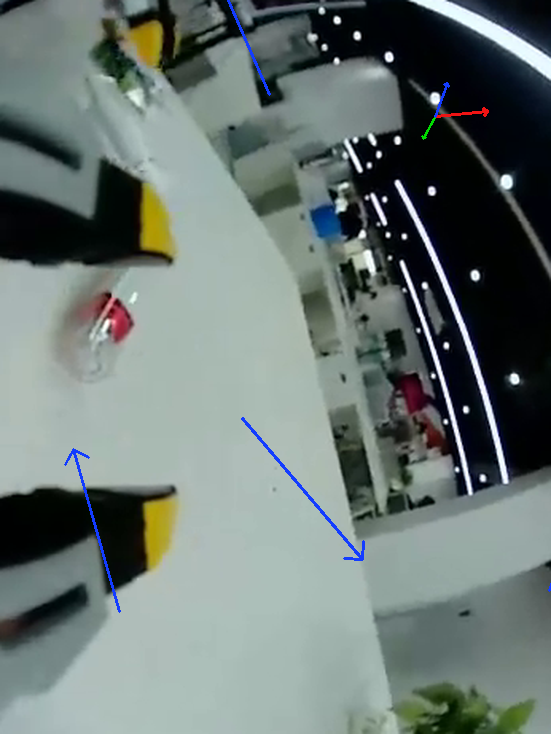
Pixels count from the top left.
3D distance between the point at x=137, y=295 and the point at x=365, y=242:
492 centimetres
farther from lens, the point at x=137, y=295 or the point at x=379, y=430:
The point at x=379, y=430
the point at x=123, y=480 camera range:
22 centimetres
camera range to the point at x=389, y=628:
221 centimetres
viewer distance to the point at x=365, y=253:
464 centimetres
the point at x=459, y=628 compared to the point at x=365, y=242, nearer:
The point at x=459, y=628
